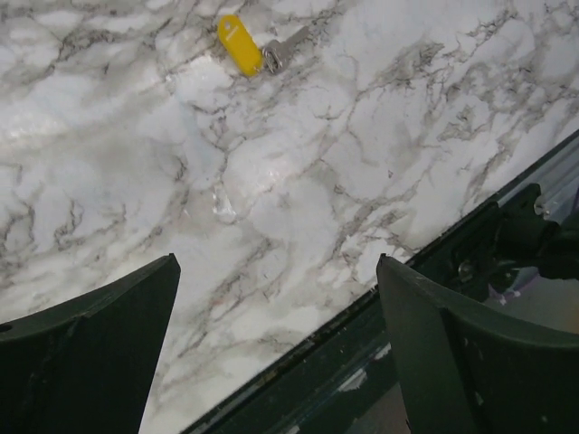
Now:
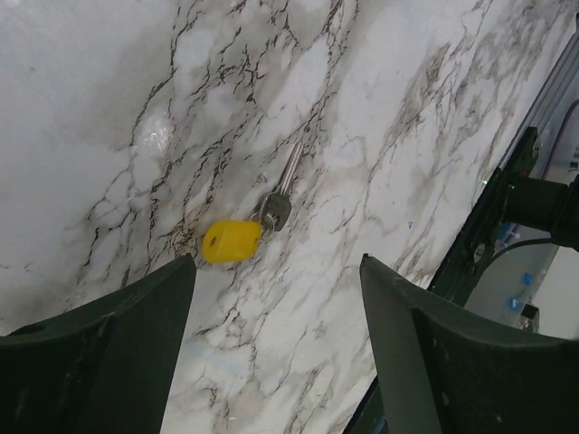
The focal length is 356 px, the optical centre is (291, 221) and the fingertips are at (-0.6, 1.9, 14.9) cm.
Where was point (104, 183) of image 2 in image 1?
out of view
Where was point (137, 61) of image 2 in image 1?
out of view
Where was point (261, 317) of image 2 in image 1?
[240, 138]
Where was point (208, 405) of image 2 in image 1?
[174, 177]
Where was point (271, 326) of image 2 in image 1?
[245, 154]
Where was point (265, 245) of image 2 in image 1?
[261, 81]
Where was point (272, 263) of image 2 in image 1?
[262, 99]
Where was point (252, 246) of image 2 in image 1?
[251, 69]
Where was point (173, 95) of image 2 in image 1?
out of view
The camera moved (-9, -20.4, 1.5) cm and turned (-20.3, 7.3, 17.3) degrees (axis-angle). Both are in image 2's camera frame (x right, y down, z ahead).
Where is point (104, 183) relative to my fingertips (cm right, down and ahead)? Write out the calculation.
Match in image 1: out of view, so can't triangulate
Depth by eye ≈ 14.3 cm
Right of the camera = (x - centre x) * depth / focal length = (104 - 291) * 14.3 / 356 = -7.5 cm
Down from the camera = (y - centre y) * depth / focal length = (183 - 221) * 14.3 / 356 = -1.5 cm
From the fingertips = (right, down, depth) - fingertips = (-7.5, -1.5, 14.3) - (-0.6, 1.9, 14.9) = (-6.9, -3.4, -0.6) cm
Between the fingers? no
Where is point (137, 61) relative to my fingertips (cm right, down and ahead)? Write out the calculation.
Match in image 1: out of view, so can't triangulate
Depth by eye ≈ 13.8 cm
Right of the camera ≈ -6.1 cm
Down from the camera ≈ -6.3 cm
From the fingertips = (right, down, depth) - fingertips = (-6.1, -6.3, 13.8) - (-0.6, 1.9, 14.9) = (-5.5, -8.2, -1.1) cm
Between the fingers? no
